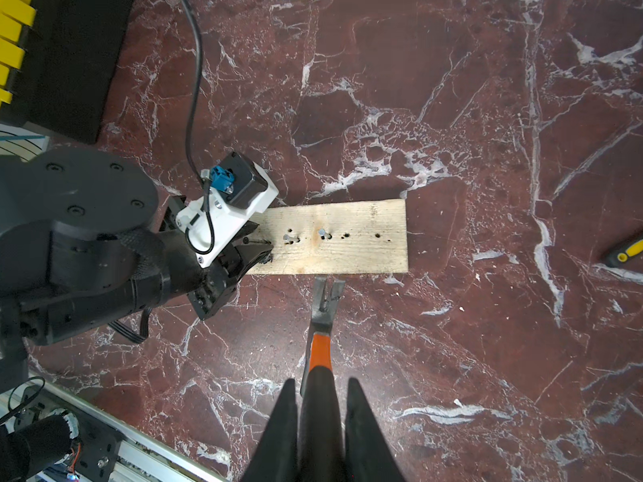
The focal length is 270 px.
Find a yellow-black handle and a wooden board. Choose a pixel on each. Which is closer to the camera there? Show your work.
Yellow-black handle: pixel (630, 250), depth ≈ 28.2 cm
Wooden board: pixel (365, 246), depth ≈ 31.8 cm
Compare the depths: 28.2 < 31.8
Closer: yellow-black handle
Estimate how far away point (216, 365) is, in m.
0.388
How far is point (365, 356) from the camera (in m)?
0.344
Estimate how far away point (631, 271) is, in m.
0.293
